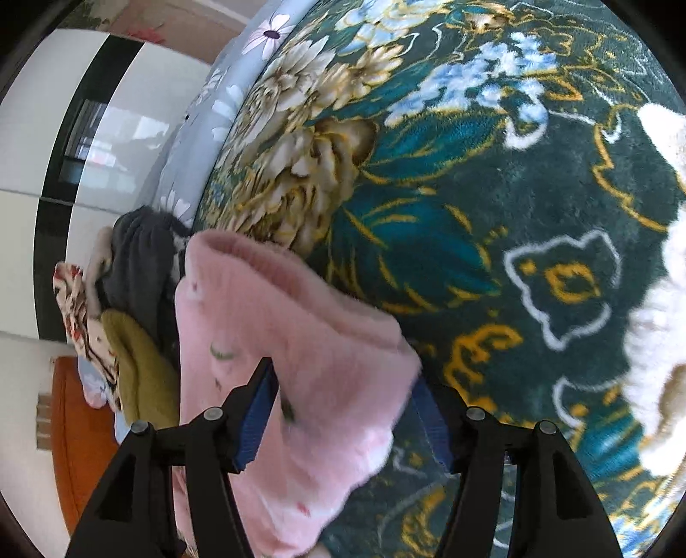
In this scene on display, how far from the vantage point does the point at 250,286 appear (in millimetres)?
125

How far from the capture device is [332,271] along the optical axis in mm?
160

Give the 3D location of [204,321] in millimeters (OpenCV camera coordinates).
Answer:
(-82, 16, 142)

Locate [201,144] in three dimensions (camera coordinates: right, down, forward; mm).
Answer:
(-241, -256, 350)

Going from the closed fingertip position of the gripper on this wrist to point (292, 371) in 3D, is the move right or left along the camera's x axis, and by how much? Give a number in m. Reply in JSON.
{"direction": "left", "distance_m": 0.023}

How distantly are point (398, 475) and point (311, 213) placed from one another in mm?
175

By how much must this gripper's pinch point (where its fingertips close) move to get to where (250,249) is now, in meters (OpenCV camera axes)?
(-0.054, -0.062, 0.014)

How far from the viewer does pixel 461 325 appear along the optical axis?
0.104 metres

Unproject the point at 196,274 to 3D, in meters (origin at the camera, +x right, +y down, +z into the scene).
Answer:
(-0.086, -0.012, 0.139)

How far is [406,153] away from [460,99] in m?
0.050

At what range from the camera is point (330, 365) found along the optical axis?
10.3 cm

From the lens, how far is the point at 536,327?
0.083 m

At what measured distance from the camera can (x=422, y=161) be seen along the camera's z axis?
125 mm

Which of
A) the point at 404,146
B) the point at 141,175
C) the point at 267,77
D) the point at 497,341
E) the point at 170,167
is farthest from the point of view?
the point at 141,175

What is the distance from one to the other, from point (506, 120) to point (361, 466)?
180 mm

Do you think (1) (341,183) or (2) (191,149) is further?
(2) (191,149)

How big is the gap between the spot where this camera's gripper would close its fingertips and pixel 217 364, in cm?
7.6

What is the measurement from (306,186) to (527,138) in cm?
15.6

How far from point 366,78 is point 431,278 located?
0.181 meters

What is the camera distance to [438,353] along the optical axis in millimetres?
109

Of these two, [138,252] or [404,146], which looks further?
[138,252]

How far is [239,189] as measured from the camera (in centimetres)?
28.1

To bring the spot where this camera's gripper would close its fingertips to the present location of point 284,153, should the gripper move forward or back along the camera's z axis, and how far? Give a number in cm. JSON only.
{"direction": "forward", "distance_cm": 9.6}

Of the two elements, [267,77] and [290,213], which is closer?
[290,213]

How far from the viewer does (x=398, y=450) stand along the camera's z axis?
0.114 metres

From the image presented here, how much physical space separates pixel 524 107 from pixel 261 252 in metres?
0.166

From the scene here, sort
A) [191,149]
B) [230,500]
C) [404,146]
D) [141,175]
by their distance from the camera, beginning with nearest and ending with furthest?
[230,500]
[404,146]
[191,149]
[141,175]
